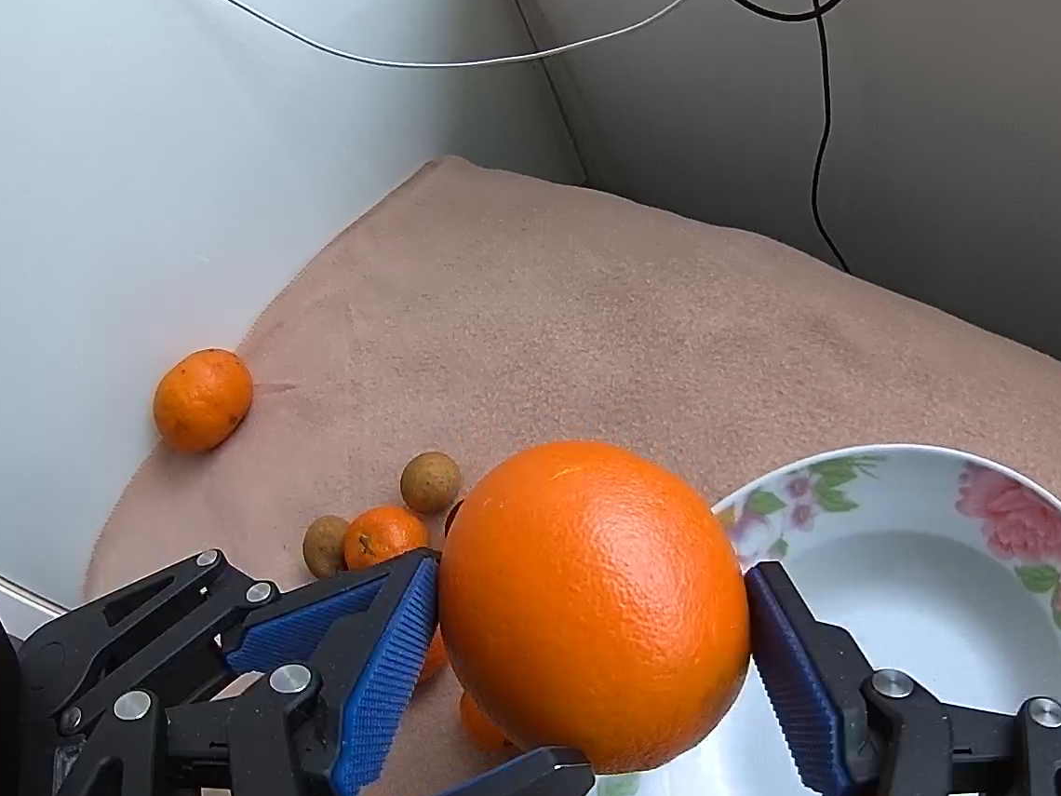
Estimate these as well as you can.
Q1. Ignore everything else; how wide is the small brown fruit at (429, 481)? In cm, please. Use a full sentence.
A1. The small brown fruit at (429, 481) is approximately 2.6 centimetres in width.

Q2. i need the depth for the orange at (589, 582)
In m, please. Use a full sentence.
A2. The distance between the lens and the orange at (589, 582) is 0.093 metres.

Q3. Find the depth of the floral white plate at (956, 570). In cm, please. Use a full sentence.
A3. Relative to the camera, the floral white plate at (956, 570) sits at a depth of 15.3 centimetres.

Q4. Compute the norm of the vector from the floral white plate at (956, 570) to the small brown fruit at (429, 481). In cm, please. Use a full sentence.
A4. The estimated distance from the small brown fruit at (429, 481) to the floral white plate at (956, 570) is 20.4 centimetres.

